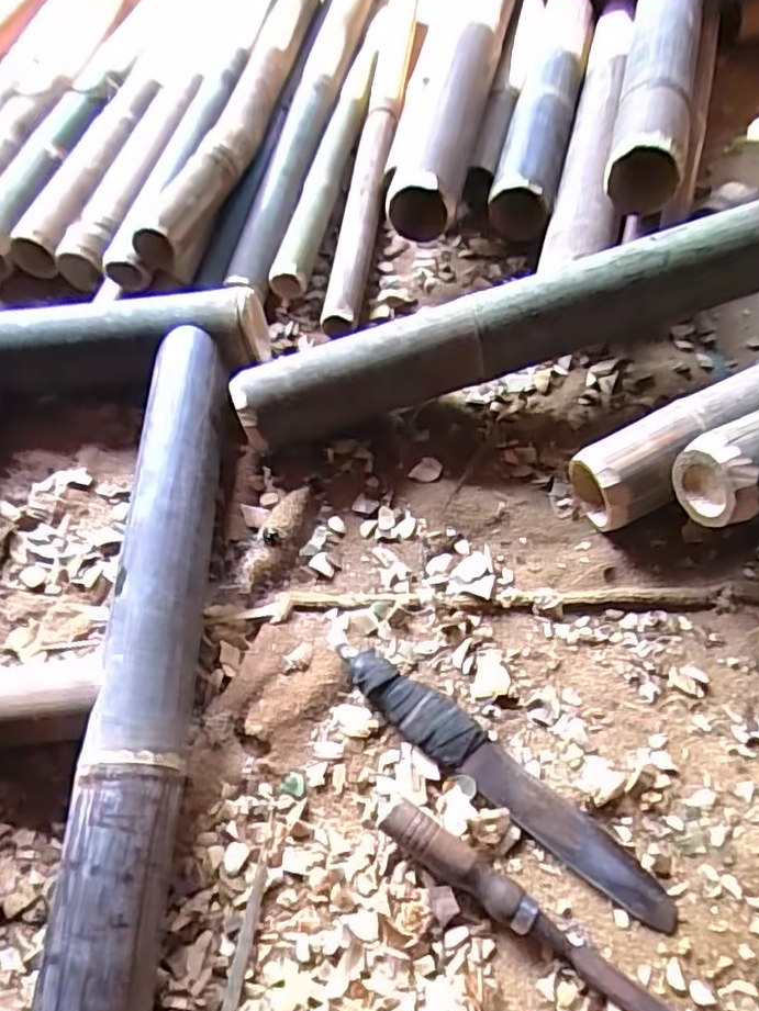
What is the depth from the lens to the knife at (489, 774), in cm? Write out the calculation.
Opposite edges: (346, 650), (675, 930)
True span across the view ≈ 29.0 cm
Apparent span = sqrt((675 - 346)^2 + (930 - 650)^2) = 432 px
Focal length ≈ 680 px
Depth = focal length * true span / apparent span = 680 * 29.0 / 432 = 45.6 cm
